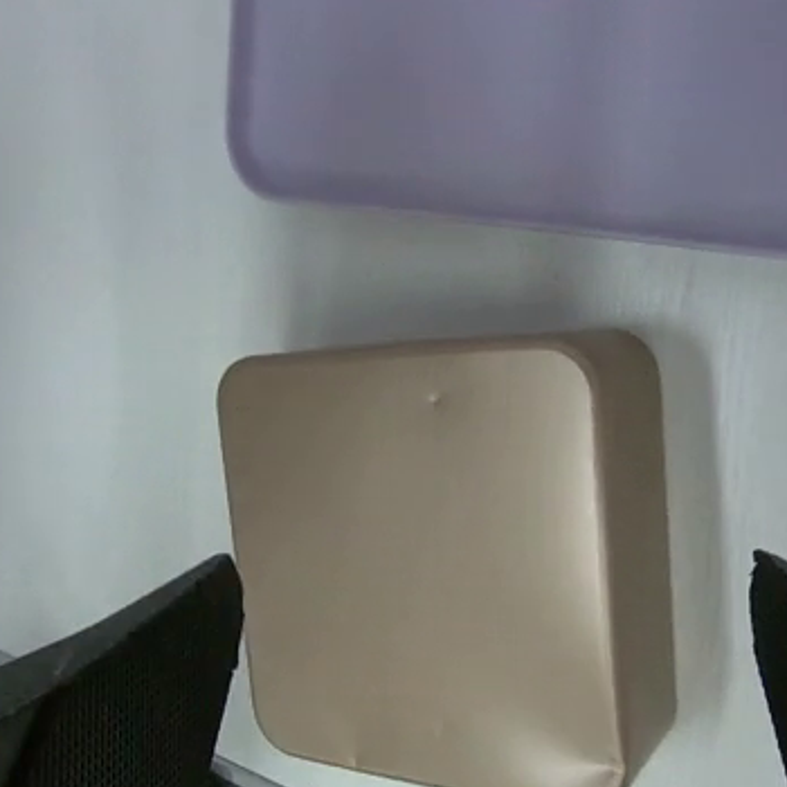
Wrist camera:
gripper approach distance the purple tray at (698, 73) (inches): 9.6
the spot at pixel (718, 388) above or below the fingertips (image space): above
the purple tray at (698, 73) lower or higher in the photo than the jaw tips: higher
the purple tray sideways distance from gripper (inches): 3.1 right
